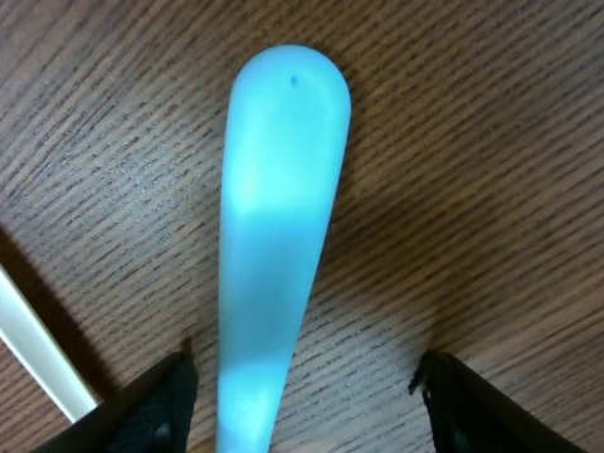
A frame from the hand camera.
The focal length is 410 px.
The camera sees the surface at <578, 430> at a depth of 10.2 centimeters.
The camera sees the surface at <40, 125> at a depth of 8.4 centimeters.
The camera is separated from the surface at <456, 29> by 7.4 centimeters.
